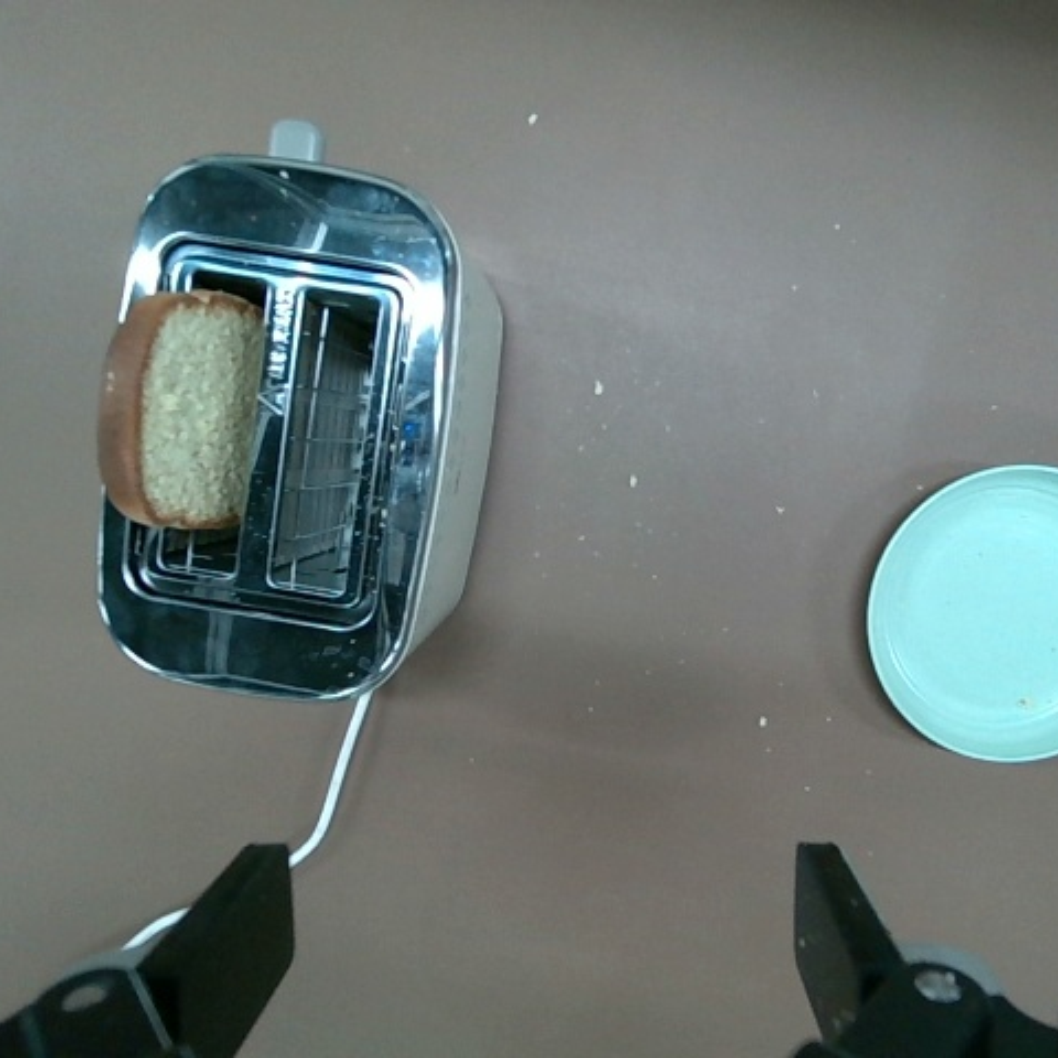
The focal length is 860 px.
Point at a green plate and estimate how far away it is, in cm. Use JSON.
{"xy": [1019, 611], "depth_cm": 57.5}
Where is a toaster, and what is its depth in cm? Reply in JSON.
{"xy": [439, 466], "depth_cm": 39.9}
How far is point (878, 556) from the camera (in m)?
0.579
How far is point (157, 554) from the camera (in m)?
0.396
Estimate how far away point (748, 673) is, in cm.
58.8
